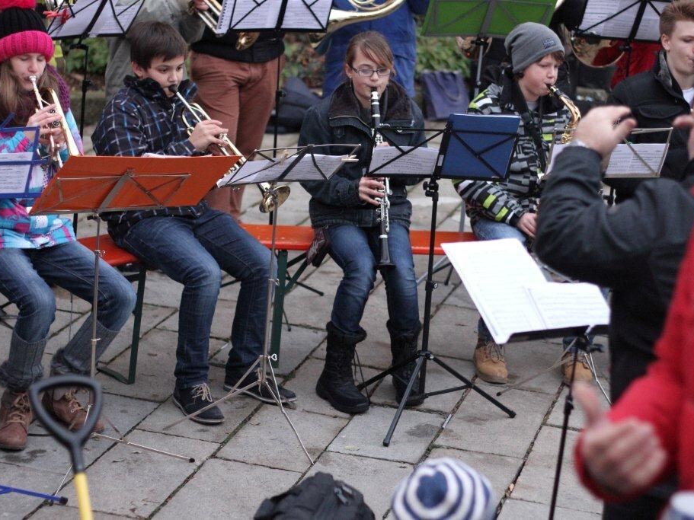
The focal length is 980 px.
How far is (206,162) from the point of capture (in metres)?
3.39

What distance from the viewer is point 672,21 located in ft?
14.2

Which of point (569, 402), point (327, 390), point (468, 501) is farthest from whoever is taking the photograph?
point (327, 390)

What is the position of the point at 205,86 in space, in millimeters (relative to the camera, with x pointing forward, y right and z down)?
(5191, -753, -923)

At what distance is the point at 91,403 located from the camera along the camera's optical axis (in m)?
3.77

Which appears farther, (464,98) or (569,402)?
(464,98)

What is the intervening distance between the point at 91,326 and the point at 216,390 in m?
0.67

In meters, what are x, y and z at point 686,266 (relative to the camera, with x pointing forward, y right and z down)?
(1.39, 0.48, 0.01)

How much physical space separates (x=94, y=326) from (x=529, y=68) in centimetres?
224

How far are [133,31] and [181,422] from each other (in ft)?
5.23

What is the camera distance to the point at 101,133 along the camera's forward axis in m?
3.90

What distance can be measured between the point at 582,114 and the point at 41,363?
12.1ft

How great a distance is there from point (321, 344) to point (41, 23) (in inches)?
74.1

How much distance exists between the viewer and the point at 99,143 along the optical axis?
154 inches

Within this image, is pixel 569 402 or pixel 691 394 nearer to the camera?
pixel 691 394

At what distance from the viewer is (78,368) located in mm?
3721

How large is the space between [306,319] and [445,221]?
1.71 m

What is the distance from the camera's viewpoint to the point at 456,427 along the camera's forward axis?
3.89 meters

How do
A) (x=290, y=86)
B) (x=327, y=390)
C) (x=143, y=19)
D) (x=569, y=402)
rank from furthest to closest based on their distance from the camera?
1. (x=290, y=86)
2. (x=143, y=19)
3. (x=327, y=390)
4. (x=569, y=402)

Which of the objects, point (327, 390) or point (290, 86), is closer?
point (327, 390)

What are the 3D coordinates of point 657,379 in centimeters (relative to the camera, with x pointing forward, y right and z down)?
(144, 46, 18)

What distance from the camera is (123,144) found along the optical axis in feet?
12.6

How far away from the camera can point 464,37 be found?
18.6 ft
